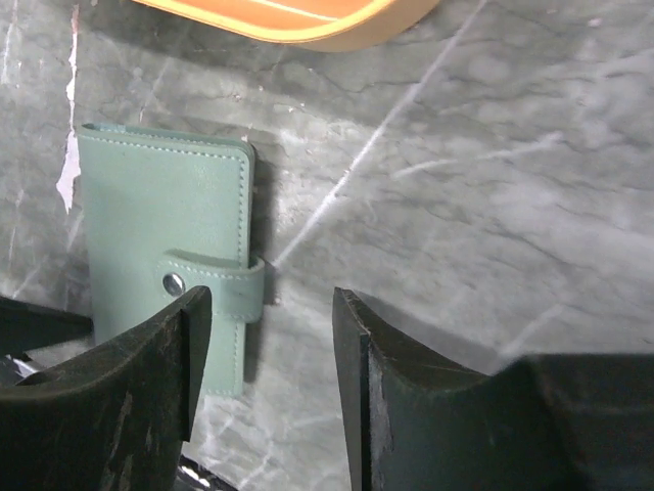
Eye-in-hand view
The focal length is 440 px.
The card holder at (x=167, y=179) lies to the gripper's left.
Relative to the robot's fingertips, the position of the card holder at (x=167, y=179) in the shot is higher.
